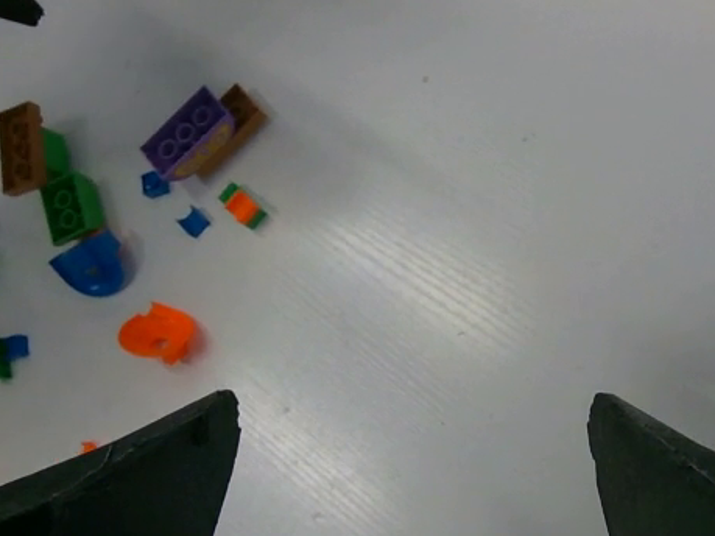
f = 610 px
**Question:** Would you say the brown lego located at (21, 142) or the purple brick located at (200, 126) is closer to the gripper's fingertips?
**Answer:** purple brick

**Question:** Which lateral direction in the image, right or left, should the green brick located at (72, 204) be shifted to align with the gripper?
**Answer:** right

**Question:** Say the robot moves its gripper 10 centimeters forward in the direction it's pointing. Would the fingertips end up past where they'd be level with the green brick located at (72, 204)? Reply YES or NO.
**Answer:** NO.

